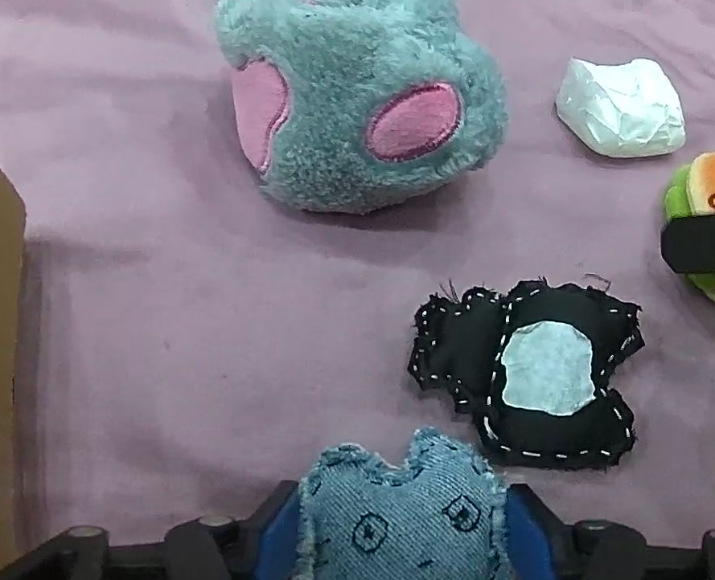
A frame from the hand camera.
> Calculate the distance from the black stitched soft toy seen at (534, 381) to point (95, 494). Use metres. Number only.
0.12
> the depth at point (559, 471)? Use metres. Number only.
0.15
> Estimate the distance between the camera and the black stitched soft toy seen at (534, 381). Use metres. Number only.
0.15
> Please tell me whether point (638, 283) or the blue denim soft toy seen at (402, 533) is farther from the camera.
point (638, 283)
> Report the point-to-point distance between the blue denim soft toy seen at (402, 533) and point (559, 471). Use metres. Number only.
0.05
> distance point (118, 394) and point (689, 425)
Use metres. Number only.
0.17
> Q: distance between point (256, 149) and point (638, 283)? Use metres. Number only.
0.13
